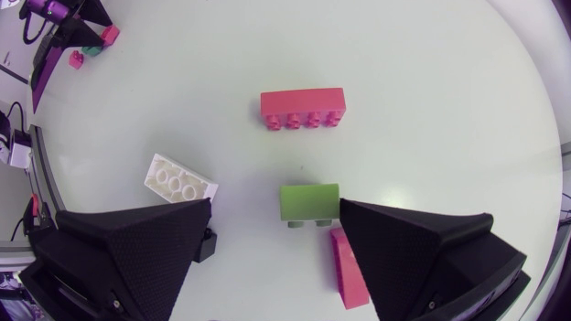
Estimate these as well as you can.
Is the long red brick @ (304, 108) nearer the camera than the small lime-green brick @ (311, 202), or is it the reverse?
The small lime-green brick
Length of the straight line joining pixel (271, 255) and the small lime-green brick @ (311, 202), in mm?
About 85 millimetres
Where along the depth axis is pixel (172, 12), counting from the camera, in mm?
About 216 millimetres
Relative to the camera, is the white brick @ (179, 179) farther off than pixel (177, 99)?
No
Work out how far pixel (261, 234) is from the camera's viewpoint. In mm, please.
About 167 millimetres
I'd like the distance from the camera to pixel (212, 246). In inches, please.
About 6.3 inches
